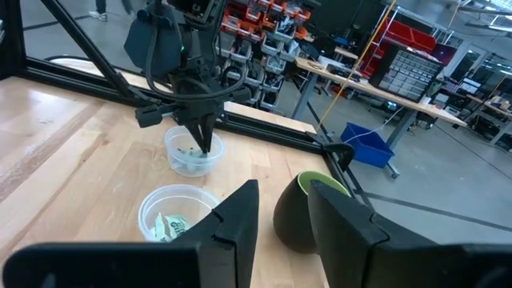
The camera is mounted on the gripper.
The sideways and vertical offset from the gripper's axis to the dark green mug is 0.037 metres right and 0.171 metres down.
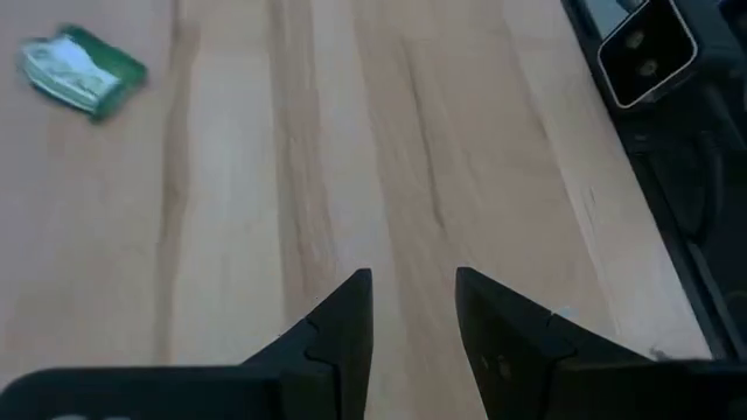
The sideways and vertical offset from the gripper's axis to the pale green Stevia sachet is 0.149 metres left and 0.061 metres up.
